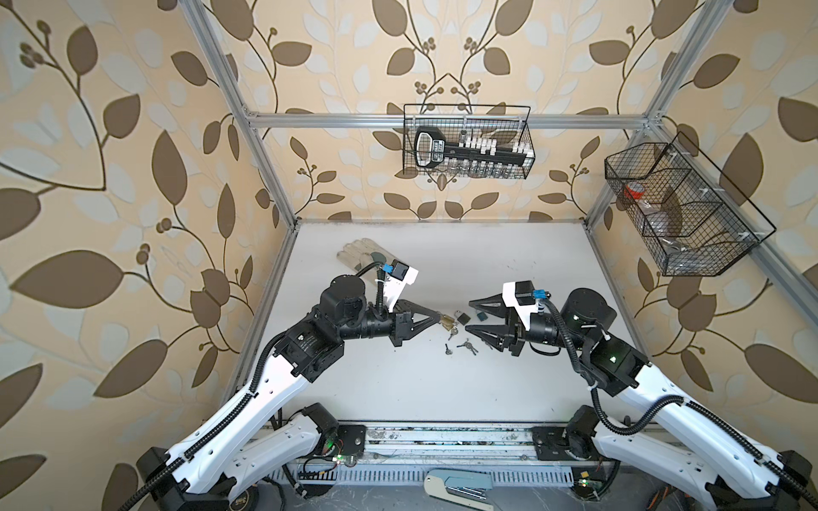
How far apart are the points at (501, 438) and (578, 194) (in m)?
0.88
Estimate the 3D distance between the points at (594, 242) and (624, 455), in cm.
81.6
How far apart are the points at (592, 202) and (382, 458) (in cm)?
110.3
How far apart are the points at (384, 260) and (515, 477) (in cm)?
71.0
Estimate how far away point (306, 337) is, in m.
0.49
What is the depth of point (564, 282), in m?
1.05
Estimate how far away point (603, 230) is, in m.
1.20
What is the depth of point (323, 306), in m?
0.50
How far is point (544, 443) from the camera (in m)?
0.75
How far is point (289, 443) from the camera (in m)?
0.58
